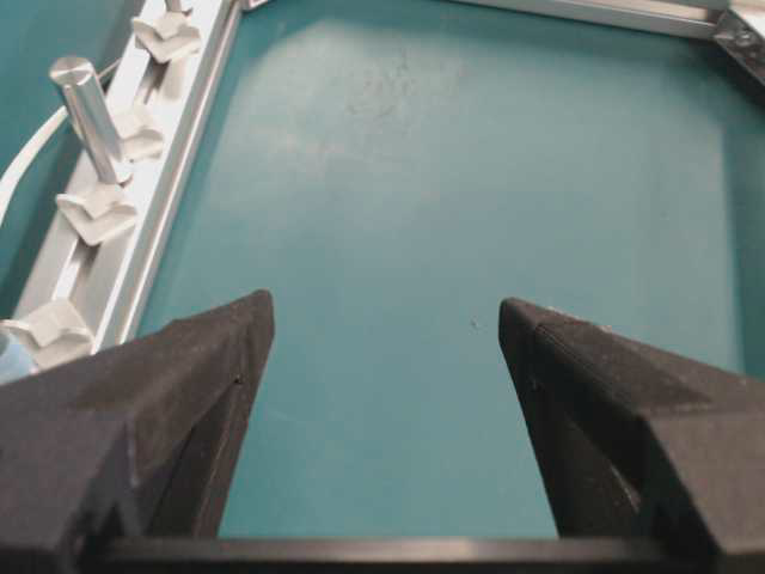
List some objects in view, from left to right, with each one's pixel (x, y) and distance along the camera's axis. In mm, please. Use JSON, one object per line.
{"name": "white plastic bracket", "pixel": [54, 334], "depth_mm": 239}
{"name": "silver metal rod", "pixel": [78, 83], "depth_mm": 226}
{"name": "white plastic bracket", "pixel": [103, 212], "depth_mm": 261}
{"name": "aluminum rail", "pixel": [104, 288], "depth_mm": 252}
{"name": "white plastic bracket", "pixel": [141, 138], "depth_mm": 277}
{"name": "white plastic bracket", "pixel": [170, 37], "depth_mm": 299}

